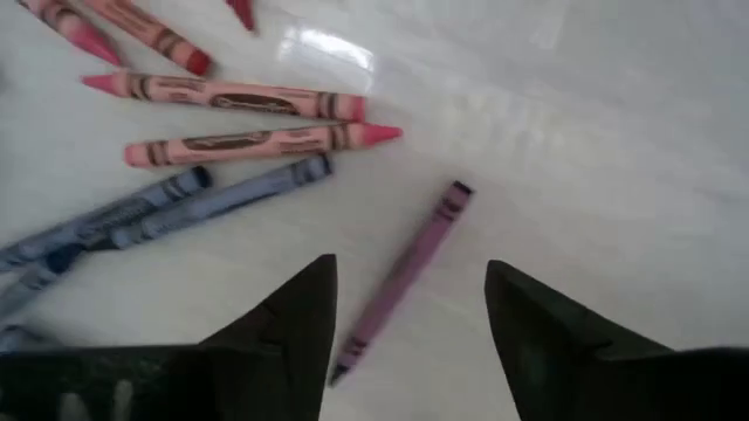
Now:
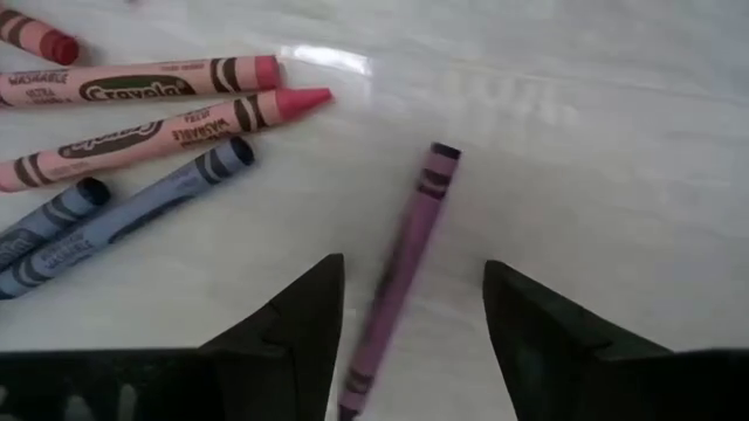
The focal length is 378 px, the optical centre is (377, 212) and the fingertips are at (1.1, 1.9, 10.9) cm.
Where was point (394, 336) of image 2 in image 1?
[394, 314]
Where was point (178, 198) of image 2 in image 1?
[271, 193]
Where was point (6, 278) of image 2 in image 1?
[119, 234]
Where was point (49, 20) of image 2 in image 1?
[188, 38]
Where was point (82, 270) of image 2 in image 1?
[178, 236]
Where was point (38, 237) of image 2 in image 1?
[151, 206]
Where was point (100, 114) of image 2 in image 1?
[214, 116]
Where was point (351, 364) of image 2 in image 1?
[352, 331]
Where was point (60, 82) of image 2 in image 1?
[198, 91]
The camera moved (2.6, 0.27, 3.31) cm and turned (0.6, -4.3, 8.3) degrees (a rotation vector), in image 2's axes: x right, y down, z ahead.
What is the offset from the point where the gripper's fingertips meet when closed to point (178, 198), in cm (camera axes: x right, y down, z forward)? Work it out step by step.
Match in image 1: (271, 193)
Lens distortion: small
Corrected for the turn = (271, 193) rotated by (-0.6, 4.3, -8.3) degrees = (300, 210)
Shift in x = 300 − 178 = 122 px
Pixels from centre = 300 − 377 = -77 px
Depth = (focal length × move right − pixels from centre × move ahead) ÷ shift = (378 × 2.6 − (-77) × 3.31) ÷ 122 = (982.8 − (-254.87)) ÷ 122 = 1237.67 ÷ 122 = 10.1 cm
Right of the camera = (x − centre x) × depth ÷ focal length = (178 − 377) × 10.1 ÷ 378 = -5.3 cm
Down from the camera = (y − centre y) × depth ÷ focal length = (198 − 212) × 10.1 ÷ 378 = -0.4 cm
From the fingertips = (right, down, depth) − fingertips = (-5.3, -0.4, 10.1) − (1.1, 1.9, 10.9) = (-6.4, -2.3, -0.8) cm
Between the fingers? no
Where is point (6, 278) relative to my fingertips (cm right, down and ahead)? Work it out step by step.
Match in image 1: (119, 234)
Lens distortion: small
Corrected for the turn = (119, 234) rotated by (-0.6, 4.3, -8.3) degrees = (164, 270)
Shift in x = 164 − 6 = 158 px
Pixels from centre = 164 − 377 = -213 px
Depth = (focal length × move right − pixels from centre × move ahead) ÷ shift = (378 × 2.6 − (-213) × 3.31) ÷ 158 = (982.8 − (-705.03)) ÷ 158 = 1687.83 ÷ 158 = 10.7 cm
Right of the camera = (x − centre x) × depth ÷ focal length = (6 − 377) × 10.7 ÷ 378 = -10.5 cm
Down from the camera = (y − centre y) × depth ÷ focal length = (278 − 212) × 10.7 ÷ 378 = 1.9 cm
From the fingertips = (right, down, depth) − fingertips = (-10.5, 1.9, 10.7) − (1.1, 1.9, 10.9) = (-11.6, 0.0, -0.2) cm
Between the fingers? no
